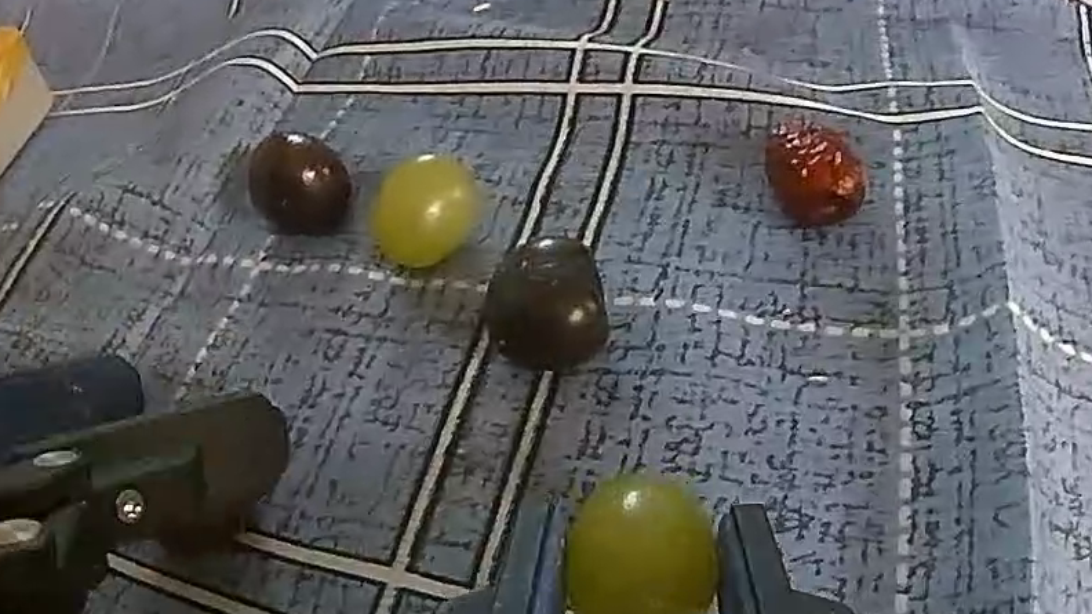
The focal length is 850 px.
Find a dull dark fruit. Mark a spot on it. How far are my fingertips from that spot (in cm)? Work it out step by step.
Where the fingertips would meet: at (637, 542), depth: about 12.9 cm
Dull dark fruit: at (548, 298), depth: about 16.0 cm
Ahead = object depth - fingertip depth = 16.0 - 12.9 = 3.1 cm
Right of the fingertips: about -1.7 cm
Down from the fingertips: about -3.8 cm
Distance = sqrt(ahead^2 + right^2 + down^2) = sqrt(3.1^2 + (-1.7)^2 + (-3.8)^2) = 5.2 cm
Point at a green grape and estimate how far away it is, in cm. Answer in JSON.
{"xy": [640, 541], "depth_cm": 10.8}
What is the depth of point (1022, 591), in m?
0.116
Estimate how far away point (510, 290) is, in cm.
16.4
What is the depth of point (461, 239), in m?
0.188
